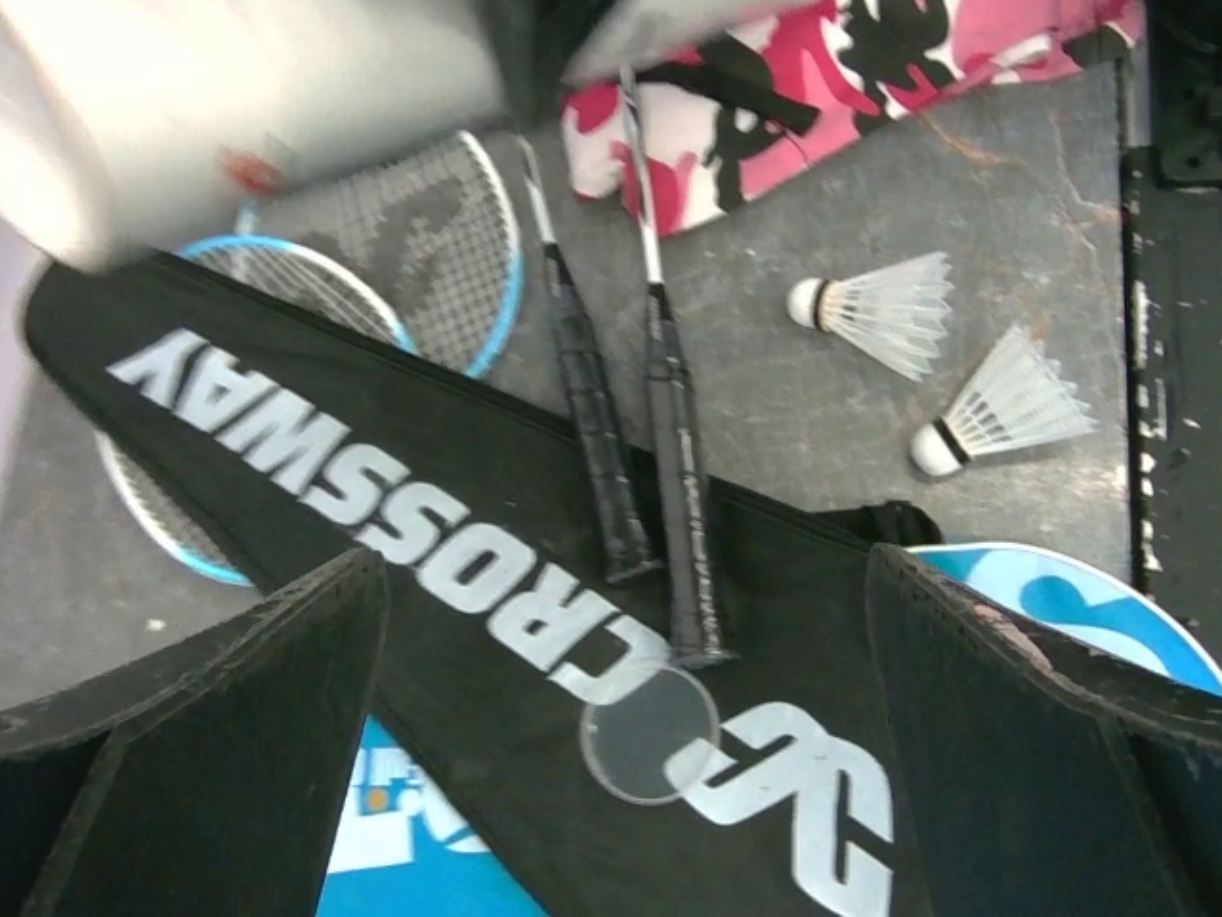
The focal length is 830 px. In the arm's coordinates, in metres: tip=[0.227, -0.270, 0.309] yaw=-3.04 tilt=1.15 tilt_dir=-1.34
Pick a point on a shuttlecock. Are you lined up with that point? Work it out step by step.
Shuttlecock: at (1016, 409)
Going straight down, the gripper lands at: (779, 633)
Offset right in the image ≈ 0.117 m
Offset up in the image ≈ 0.099 m
Image right, in the arm's axes = (cos(yaw), sin(yaw)) = (cos(-3.04), sin(-3.04)) = (-0.995, -0.101)
Image up, in the arm's axes = (-sin(yaw), cos(yaw)) = (0.101, -0.995)
Move = offset right × image right + offset up × image up = 0.117 × (-0.995, -0.101) + 0.099 × (0.101, -0.995) = (-0.106, -0.110) m
New position = tip + move = (0.227, -0.270) + (-0.106, -0.110) = (0.121, -0.380) m
Distance to move = √((-0.106)² + (-0.110)²) = 0.153 m
Lined up (within 0.02 m)? 0.153 ≥ 0.02, so no
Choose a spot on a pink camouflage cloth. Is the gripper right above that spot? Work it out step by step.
Pink camouflage cloth: at (770, 96)
Going straight down, the gripper lands at: (779, 633)
Offset right in the image ≈ 0.011 m
Offset up in the image ≈ 0.298 m
Image right, in the arm's axes = (cos(yaw), sin(yaw)) = (cos(-3.04), sin(-3.04)) = (-0.995, -0.101)
Image up, in the arm's axes = (-sin(yaw), cos(yaw)) = (0.101, -0.995)
Move = offset right × image right + offset up × image up = 0.011 × (-0.995, -0.101) + 0.298 × (0.101, -0.995) = (0.019, -0.298) m
New position = tip + move = (0.227, -0.270) + (0.019, -0.298) = (0.246, -0.568) m
Distance to move = √(0.019² + (-0.298)²) = 0.299 m
Lined up (within 0.02 m)? 0.299 ≥ 0.02, so no
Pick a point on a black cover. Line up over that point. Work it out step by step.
Black cover: at (470, 453)
Going straight down, the gripper lands at: (779, 633)
Offset right in the image ≈ -0.163 m
Offset up in the image ≈ 0.100 m
Image right, in the arm's axes = (cos(yaw), sin(yaw)) = (cos(-3.04), sin(-3.04)) = (-0.995, -0.101)
Image up, in the arm's axes = (-sin(yaw), cos(yaw)) = (0.101, -0.995)
Move = offset right × image right + offset up × image up = -0.163 × (-0.995, -0.101) + 0.100 × (0.101, -0.995) = (0.172, -0.083) m
New position = tip + move = (0.227, -0.270) + (0.172, -0.083) = (0.399, -0.353) m
Distance to move = √(0.172² + (-0.083)²) = 0.191 m
Lined up before moving (within 0.02 m)? 0.191 ≥ 0.02, so no
